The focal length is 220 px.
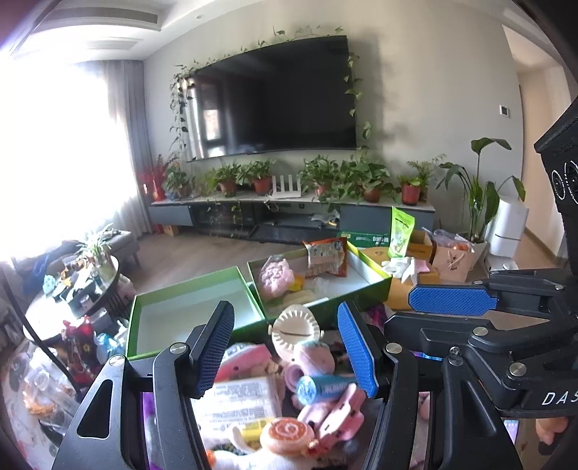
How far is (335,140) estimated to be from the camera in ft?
4.761

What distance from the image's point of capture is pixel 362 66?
1.166 metres

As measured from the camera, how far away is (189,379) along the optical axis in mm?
68

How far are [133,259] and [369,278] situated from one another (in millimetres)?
1995

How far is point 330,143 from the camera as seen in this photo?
4.828ft

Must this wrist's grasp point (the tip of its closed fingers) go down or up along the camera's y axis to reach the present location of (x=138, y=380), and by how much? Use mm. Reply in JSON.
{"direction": "down", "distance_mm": 18}

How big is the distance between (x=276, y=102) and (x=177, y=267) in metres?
1.452

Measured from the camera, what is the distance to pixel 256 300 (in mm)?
435

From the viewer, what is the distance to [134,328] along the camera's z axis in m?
0.352

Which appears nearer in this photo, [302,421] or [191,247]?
[302,421]

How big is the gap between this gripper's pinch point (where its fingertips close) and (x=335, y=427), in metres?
0.161

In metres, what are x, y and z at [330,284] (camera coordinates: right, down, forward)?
(0.098, 0.088, 0.508)

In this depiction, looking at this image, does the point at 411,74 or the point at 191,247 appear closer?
the point at 411,74

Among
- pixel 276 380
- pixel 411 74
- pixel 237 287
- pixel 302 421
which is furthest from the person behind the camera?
pixel 411 74

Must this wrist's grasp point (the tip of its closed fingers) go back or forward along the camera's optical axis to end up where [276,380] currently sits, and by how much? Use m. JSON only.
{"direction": "forward", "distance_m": 0.128}

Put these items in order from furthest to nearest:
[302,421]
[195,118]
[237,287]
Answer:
[195,118]
[237,287]
[302,421]

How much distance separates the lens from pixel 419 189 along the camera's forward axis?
125.4 centimetres

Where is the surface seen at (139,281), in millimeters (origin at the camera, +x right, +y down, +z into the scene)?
(-1100, 261, 1375)

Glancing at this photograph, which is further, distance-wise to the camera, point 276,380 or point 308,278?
point 308,278

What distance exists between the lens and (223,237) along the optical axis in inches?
75.14

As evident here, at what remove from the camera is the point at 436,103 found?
109.3 cm

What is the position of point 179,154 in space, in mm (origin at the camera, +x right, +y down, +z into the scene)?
(-1092, -923, 1923)

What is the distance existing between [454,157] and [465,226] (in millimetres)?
541

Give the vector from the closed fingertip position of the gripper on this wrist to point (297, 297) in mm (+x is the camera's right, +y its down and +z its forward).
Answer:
(21, 71, 329)

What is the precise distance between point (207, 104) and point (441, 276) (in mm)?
2305

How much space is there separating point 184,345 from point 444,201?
5.894 feet

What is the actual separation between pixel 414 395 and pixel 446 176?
61.00 inches
